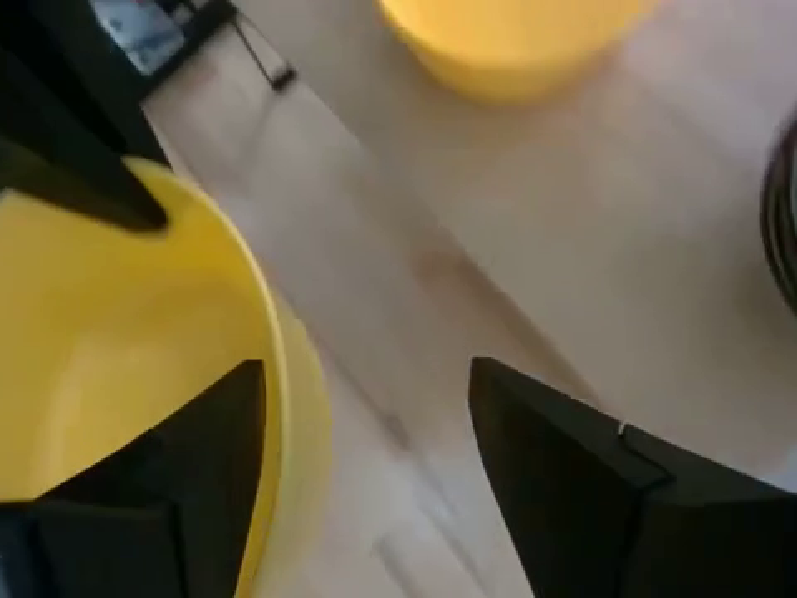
Would lining up on the yellow bowl at x=72, y=314 mean heading right? Answer yes or no.
=> No
How far must you still advance to be level with the yellow bowl at x=72, y=314 (millimetres)? Tell me briefly.
=> Roughly 62 mm.
